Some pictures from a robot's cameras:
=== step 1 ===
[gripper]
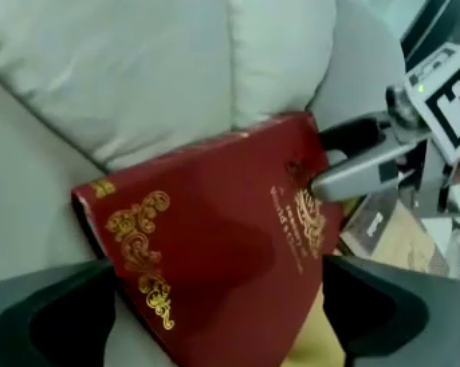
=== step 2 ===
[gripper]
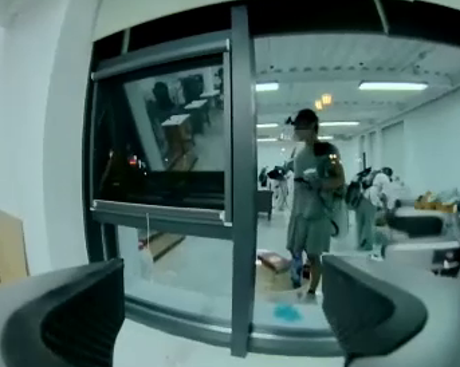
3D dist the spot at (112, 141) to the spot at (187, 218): 0.607 m
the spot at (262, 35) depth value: 0.941 m
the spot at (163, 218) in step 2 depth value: 0.920 m
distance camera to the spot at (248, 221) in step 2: 0.798 m
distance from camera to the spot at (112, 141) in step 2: 0.990 m
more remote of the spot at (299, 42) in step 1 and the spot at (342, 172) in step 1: the spot at (299, 42) in step 1
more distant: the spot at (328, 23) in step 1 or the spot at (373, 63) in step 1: the spot at (373, 63) in step 1
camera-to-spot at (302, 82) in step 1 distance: 0.236 m
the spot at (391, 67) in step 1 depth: 0.275 m
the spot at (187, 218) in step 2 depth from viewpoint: 0.890 m
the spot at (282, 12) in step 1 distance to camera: 0.171 m
